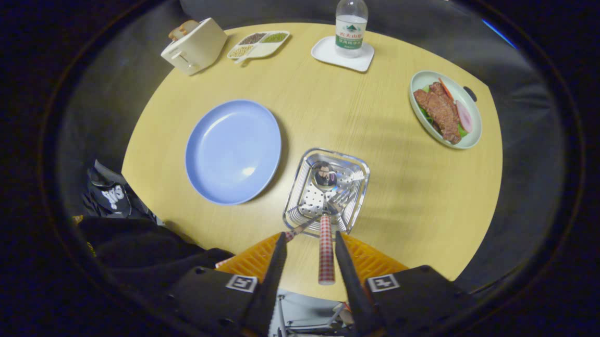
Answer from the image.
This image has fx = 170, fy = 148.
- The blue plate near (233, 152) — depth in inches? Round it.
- 12 inches.
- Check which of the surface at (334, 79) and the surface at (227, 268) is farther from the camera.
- The surface at (334, 79).
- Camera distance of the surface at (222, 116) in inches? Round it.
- 12 inches.
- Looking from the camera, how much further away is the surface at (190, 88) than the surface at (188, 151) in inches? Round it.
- 3 inches.
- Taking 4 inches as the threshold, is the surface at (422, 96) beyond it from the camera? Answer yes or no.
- Yes.
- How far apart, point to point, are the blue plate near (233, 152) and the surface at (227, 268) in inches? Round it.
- 10 inches.
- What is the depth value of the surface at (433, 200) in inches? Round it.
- 9 inches.
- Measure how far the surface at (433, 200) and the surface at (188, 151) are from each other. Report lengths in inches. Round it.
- 19 inches.
